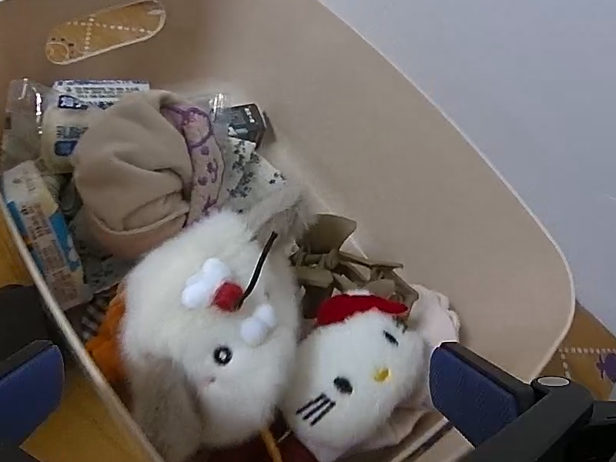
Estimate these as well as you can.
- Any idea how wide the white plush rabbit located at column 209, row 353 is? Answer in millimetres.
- I'd put it at 65 mm.
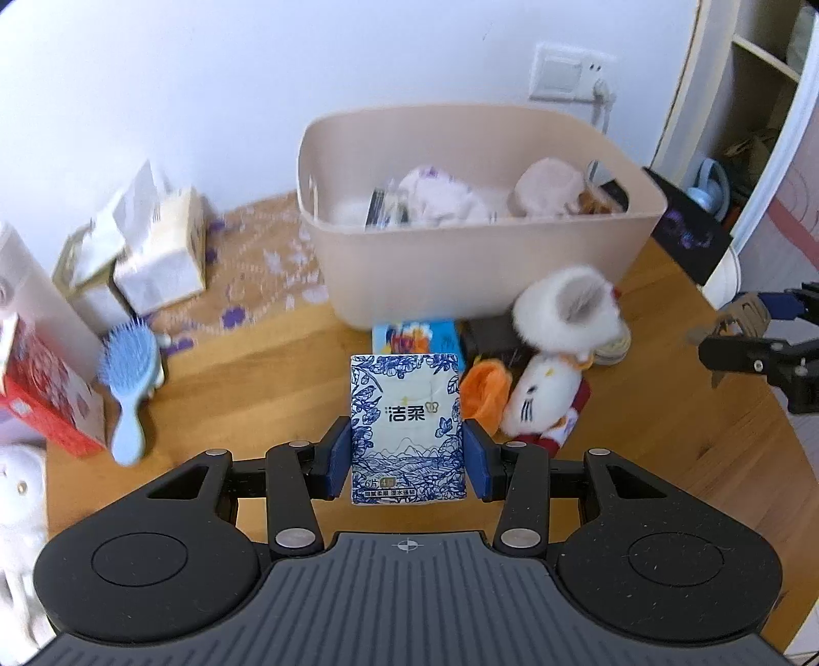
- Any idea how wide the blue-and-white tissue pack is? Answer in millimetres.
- I'd put it at 40 mm.
